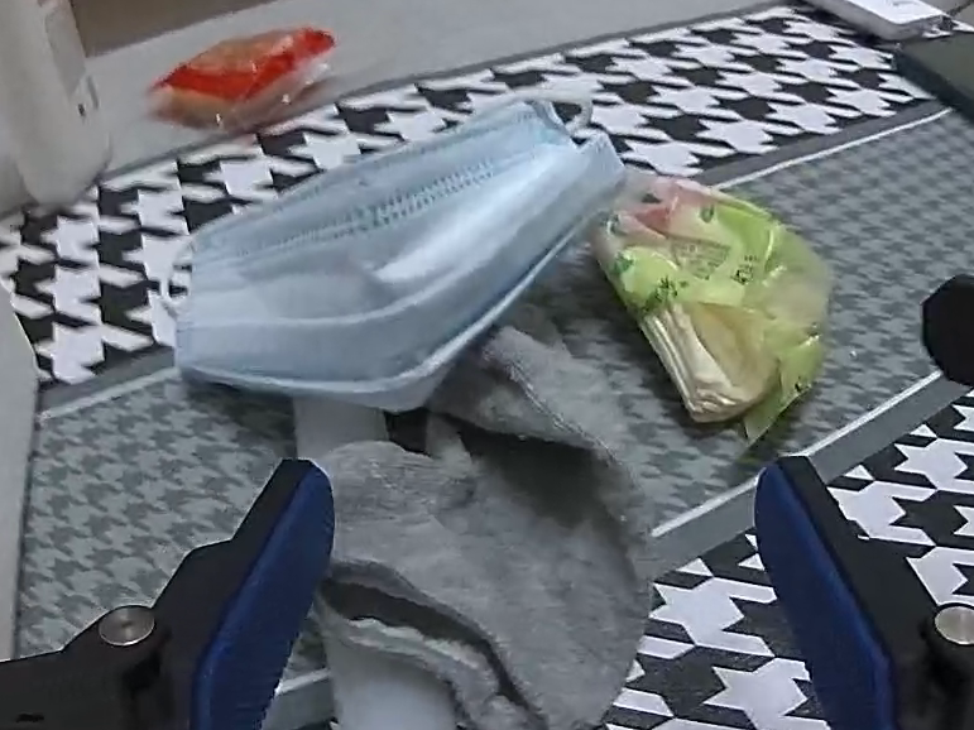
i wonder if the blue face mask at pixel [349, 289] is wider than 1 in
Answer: yes
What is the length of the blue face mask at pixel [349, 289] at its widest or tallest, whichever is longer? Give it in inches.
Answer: 5 in
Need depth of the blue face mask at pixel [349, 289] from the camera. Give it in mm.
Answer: 152 mm
